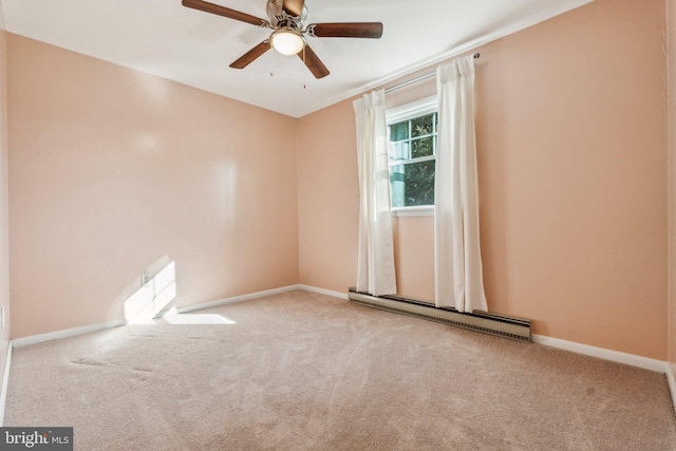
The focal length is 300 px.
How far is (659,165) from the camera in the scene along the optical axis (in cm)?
190

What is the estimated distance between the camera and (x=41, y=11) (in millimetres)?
2201

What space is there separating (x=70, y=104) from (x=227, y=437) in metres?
3.04

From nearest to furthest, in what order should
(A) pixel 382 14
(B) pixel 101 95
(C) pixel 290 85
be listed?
(A) pixel 382 14, (B) pixel 101 95, (C) pixel 290 85

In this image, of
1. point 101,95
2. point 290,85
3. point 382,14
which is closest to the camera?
point 382,14

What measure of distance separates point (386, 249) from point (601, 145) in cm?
194

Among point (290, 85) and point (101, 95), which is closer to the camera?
point (101, 95)

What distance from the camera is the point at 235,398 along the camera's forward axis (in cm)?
166

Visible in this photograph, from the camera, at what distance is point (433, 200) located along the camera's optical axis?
3053 mm

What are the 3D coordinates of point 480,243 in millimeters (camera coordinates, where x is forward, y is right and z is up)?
(2639, 1231, -156)

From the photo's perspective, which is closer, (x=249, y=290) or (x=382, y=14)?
(x=382, y=14)

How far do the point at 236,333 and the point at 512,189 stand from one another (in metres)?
2.64

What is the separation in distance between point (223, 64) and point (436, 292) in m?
3.00

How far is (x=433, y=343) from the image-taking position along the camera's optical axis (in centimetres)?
239

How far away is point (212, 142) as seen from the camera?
143 inches

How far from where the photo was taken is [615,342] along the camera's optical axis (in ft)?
6.73

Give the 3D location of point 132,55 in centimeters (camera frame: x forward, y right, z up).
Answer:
(279, -188, 156)

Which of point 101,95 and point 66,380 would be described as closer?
point 66,380

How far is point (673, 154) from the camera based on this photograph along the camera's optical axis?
1.72 m

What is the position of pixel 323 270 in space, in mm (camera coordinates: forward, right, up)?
(4156, -195, -620)

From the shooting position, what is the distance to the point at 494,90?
2.58 m

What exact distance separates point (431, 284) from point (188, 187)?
9.30 ft

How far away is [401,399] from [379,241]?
71.9 inches
